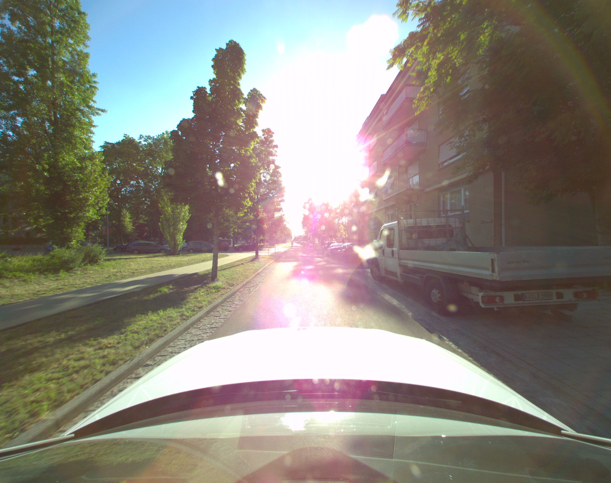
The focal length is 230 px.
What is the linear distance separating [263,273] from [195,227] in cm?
3440

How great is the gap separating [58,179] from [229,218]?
39.1 metres

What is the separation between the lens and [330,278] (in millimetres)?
9324

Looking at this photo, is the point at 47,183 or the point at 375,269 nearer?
the point at 375,269

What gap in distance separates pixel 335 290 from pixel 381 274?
2.31 metres

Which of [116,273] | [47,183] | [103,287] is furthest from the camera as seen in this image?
[47,183]

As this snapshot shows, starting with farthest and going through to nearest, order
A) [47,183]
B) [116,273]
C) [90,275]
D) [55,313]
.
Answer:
1. [47,183]
2. [116,273]
3. [90,275]
4. [55,313]

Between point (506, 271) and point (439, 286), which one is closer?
point (506, 271)

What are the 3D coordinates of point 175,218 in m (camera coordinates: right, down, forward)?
(-11.43, -1.80, 19.47)

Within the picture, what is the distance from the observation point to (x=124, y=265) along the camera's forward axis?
1208 centimetres

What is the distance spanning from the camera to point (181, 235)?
2024 centimetres

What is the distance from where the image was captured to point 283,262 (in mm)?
16448

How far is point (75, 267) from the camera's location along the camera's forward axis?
30.9 feet

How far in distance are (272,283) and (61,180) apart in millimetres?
16711

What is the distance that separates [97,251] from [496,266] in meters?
15.4

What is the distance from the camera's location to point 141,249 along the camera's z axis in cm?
2622

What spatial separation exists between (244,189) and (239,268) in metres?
6.46

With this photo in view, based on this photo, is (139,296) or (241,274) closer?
(139,296)

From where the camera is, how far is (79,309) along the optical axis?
4874 millimetres

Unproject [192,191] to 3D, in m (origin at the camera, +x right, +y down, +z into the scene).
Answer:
(-3.61, -1.46, 7.02)

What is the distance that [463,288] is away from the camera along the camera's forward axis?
4.50 meters

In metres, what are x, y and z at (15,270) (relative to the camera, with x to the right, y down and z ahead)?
(-9.97, 1.03, 7.75)

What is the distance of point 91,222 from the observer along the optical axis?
17309 millimetres
